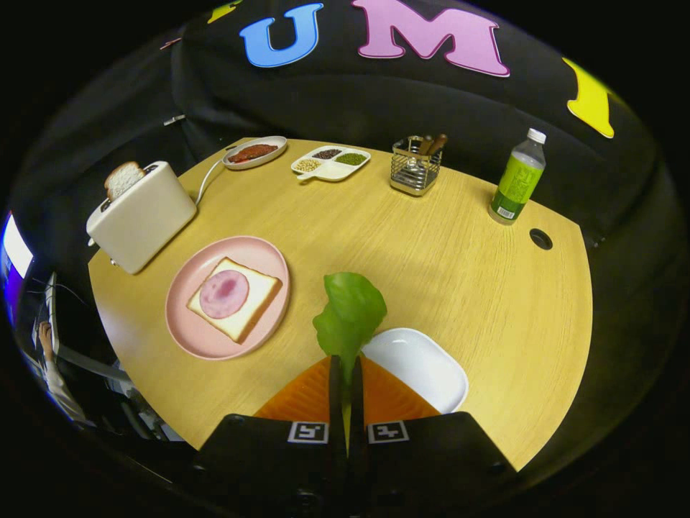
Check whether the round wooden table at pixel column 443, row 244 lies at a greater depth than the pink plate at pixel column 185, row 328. yes
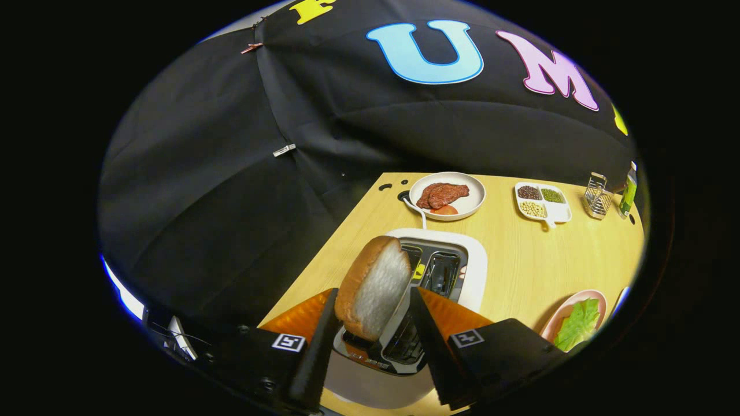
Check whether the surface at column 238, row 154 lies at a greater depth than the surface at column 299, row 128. no
